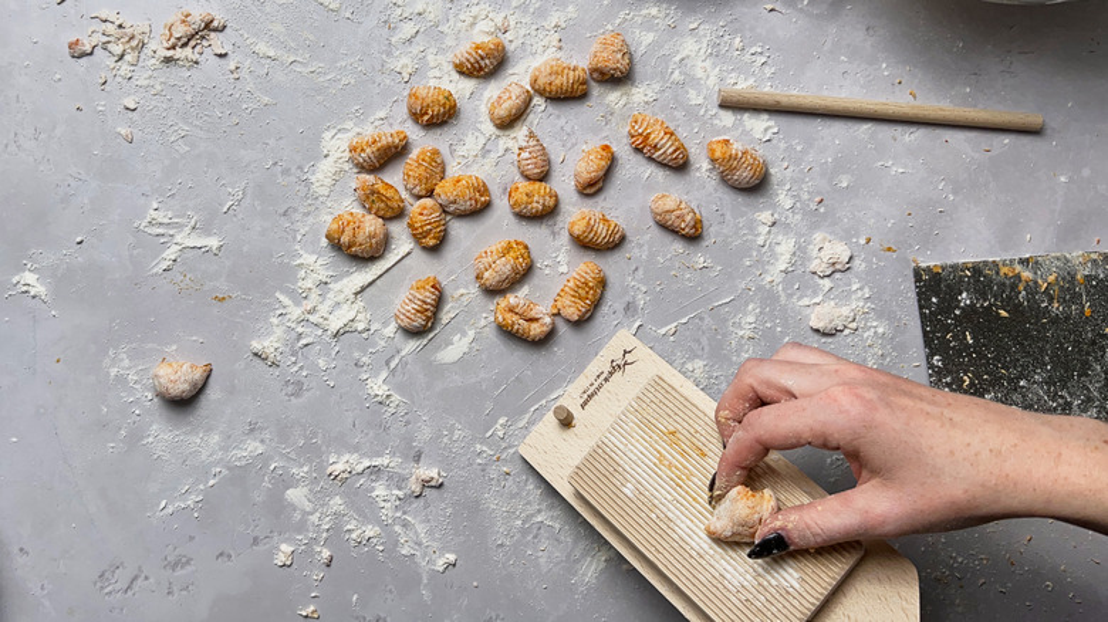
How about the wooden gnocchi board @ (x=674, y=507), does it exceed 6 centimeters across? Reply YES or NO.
YES
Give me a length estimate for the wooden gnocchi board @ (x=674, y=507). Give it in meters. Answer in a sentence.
Taking its longest dimension, the wooden gnocchi board @ (x=674, y=507) measures about 0.211 meters.
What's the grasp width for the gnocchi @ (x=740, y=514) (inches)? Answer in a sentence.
The width across the gnocchi @ (x=740, y=514) works out to 1.0 inches.
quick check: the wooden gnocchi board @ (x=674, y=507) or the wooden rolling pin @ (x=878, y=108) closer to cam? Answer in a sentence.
Between the wooden gnocchi board @ (x=674, y=507) and the wooden rolling pin @ (x=878, y=108), the one that comes first in depth is the wooden gnocchi board.
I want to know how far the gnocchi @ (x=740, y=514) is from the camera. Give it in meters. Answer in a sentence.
The gnocchi @ (x=740, y=514) lies at roughly 0.516 meters from the camera.
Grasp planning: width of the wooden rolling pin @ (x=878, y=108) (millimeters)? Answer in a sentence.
The width of the wooden rolling pin @ (x=878, y=108) is 8 millimeters.
